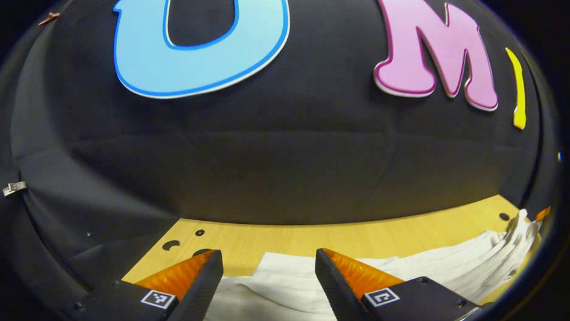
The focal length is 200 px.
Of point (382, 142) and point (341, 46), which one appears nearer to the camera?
point (341, 46)

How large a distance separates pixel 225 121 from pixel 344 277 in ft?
0.84

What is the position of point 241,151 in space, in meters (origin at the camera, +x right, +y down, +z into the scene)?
(-0.068, -0.015, 0.298)

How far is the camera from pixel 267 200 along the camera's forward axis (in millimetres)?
366

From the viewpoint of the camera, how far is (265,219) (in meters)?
0.41

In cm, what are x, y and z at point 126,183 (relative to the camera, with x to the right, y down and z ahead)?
(-37.7, 6.1, 35.1)

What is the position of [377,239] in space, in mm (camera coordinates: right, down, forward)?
(200, 185, 349)

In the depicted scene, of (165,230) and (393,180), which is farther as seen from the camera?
(165,230)

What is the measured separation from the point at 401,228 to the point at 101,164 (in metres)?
0.72

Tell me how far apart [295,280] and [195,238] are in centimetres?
25.4

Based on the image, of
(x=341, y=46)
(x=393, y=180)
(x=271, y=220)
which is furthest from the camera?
(x=271, y=220)

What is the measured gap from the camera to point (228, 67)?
0.715ft

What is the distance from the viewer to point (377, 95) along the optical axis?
236 millimetres

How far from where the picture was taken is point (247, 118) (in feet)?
0.86

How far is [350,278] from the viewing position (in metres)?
0.09

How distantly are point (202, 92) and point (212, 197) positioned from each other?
0.24 metres

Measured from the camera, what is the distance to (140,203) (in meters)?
0.39

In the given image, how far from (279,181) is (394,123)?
0.22 m

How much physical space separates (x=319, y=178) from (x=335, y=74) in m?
0.19

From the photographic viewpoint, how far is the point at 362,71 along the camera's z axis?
0.22 meters

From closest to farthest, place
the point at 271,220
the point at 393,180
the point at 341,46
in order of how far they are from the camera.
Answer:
the point at 341,46, the point at 393,180, the point at 271,220

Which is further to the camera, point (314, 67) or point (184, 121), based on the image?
point (184, 121)

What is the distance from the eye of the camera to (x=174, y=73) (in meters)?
0.22
